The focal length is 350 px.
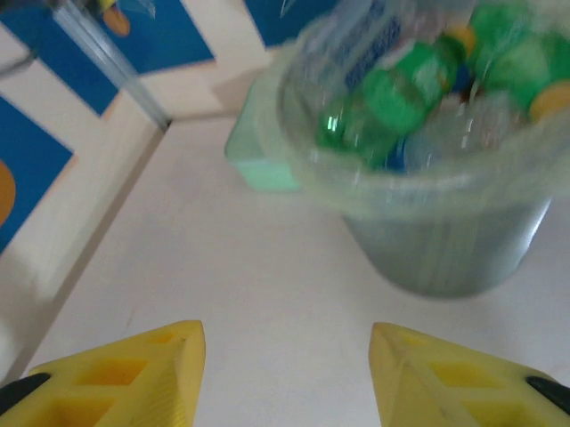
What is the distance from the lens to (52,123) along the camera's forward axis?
73.5 centimetres

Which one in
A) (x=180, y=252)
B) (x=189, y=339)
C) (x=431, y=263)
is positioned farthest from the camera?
(x=180, y=252)

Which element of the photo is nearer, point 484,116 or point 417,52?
point 484,116

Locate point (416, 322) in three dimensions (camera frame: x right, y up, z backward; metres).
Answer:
(0.167, -0.137, -0.437)

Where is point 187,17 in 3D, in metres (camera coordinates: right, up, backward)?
(-0.190, 0.390, -0.689)

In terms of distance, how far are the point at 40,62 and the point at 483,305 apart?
0.895 metres

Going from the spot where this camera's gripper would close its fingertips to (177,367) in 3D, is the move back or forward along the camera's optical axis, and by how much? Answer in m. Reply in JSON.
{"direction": "back", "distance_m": 0.021}

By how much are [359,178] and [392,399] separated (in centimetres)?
17.4

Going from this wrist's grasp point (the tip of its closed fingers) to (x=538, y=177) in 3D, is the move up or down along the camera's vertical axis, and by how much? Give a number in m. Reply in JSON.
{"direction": "up", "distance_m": 0.055}

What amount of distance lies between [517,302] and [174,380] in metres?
0.453

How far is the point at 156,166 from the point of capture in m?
0.858

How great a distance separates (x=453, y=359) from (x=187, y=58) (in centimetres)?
84.1

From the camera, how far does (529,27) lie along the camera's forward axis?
0.842ft

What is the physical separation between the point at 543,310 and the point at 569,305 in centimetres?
2.6

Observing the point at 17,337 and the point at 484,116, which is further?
the point at 17,337

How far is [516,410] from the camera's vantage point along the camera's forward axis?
0.058m

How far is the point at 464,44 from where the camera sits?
29.0 cm

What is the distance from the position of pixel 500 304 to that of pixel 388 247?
17.9 centimetres

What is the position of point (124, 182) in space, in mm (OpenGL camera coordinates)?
(-408, 79, -895)

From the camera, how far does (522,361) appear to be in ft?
1.227

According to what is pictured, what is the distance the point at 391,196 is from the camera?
230 millimetres

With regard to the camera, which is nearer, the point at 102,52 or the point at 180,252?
the point at 180,252

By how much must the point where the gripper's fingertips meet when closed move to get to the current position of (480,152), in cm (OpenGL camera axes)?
(12.3, 7.2, -12.5)

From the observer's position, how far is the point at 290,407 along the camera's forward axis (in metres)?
0.439

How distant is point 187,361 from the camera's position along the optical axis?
7.9 cm

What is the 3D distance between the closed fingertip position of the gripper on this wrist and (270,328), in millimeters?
436

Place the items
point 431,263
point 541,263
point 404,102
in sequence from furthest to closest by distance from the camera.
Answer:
point 541,263, point 431,263, point 404,102
